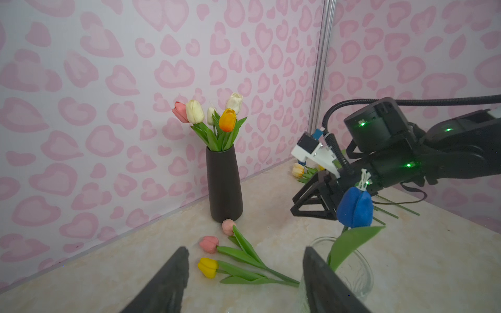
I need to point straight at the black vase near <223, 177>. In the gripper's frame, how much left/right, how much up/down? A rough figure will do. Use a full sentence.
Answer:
In the gripper's own frame, pointing the fingers straight at the black vase near <223, 177> calls for a shift of 5 cm left and 15 cm down.
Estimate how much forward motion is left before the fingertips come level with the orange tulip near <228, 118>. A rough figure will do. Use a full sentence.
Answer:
The gripper's remaining advance to be level with the orange tulip near <228, 118> is 26 cm.
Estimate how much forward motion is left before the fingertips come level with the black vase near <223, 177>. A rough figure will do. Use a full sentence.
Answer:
The gripper's remaining advance to be level with the black vase near <223, 177> is 31 cm.
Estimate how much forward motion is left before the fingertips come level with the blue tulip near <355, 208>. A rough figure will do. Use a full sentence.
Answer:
The gripper's remaining advance to be level with the blue tulip near <355, 208> is 9 cm.
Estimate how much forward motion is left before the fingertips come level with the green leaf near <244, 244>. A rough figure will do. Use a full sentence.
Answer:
The gripper's remaining advance to be level with the green leaf near <244, 244> is 23 cm.
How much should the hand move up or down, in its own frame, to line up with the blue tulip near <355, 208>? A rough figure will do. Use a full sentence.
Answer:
The TCP, moving up or down in the gripper's own frame to center on the blue tulip near <355, 208>, needs to go 5 cm down.
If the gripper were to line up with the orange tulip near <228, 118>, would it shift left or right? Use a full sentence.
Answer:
Relative to the gripper, the orange tulip near <228, 118> is on the left.
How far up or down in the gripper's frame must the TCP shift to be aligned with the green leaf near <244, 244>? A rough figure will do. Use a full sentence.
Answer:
In the gripper frame, the vertical correction needed to align with the green leaf near <244, 244> is 28 cm down.
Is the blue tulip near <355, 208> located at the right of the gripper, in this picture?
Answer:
yes
